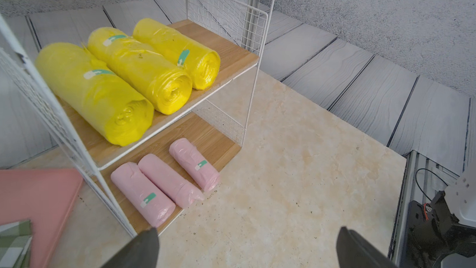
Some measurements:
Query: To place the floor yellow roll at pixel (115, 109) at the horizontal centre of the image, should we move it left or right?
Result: right
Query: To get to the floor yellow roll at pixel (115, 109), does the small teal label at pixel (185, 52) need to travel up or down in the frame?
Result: down
